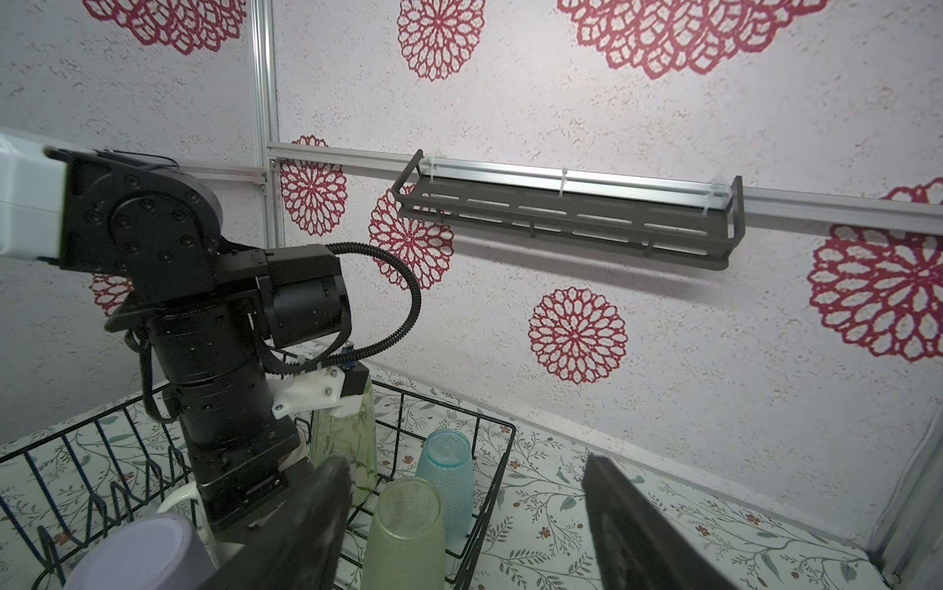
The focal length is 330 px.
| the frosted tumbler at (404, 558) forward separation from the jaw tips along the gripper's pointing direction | 8.0cm. |
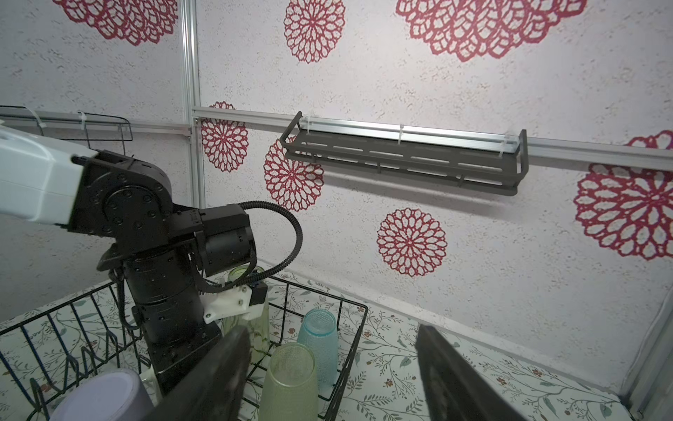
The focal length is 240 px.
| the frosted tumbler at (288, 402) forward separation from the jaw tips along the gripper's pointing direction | 7.9cm. |
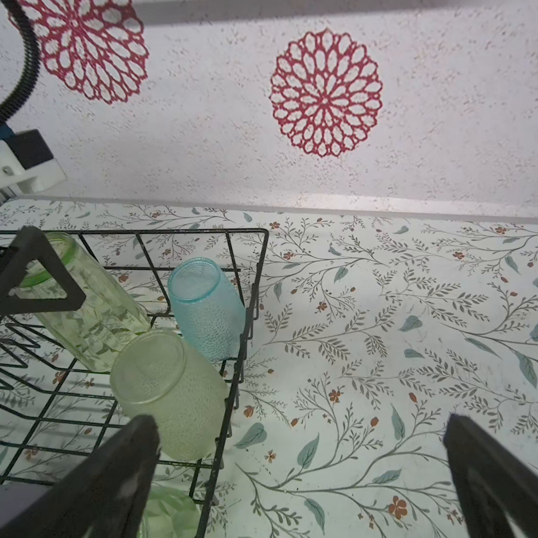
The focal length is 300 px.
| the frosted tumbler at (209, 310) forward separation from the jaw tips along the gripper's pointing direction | 18.5cm. |
